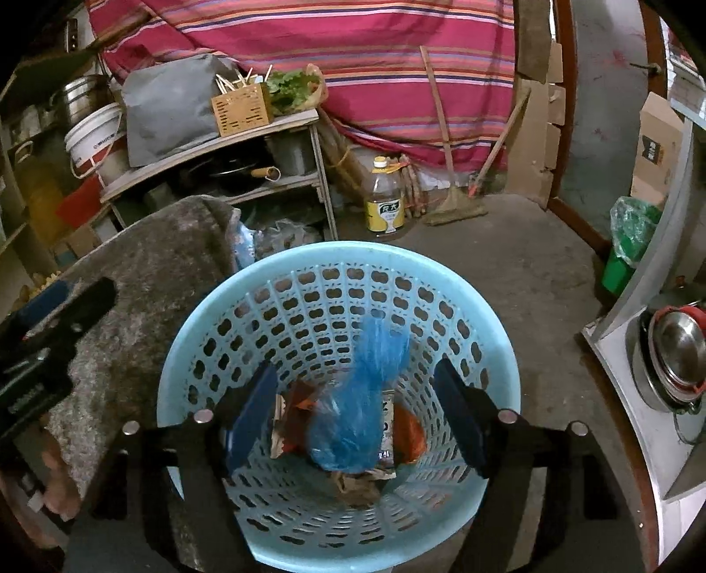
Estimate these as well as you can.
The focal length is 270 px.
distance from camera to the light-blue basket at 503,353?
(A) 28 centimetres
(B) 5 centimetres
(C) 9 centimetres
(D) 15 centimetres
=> D
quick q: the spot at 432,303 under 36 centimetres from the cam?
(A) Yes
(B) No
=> A
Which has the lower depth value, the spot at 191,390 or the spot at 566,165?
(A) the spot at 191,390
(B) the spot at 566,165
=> A
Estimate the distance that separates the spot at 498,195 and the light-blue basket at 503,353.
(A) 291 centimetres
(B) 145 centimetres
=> B
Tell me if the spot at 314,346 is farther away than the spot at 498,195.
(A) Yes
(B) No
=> B
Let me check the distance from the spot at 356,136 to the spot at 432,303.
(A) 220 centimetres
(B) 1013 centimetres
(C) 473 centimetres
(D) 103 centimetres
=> D
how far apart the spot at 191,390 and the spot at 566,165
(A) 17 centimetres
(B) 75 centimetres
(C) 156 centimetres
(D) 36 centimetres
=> C
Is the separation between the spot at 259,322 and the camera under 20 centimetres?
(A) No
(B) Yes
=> A
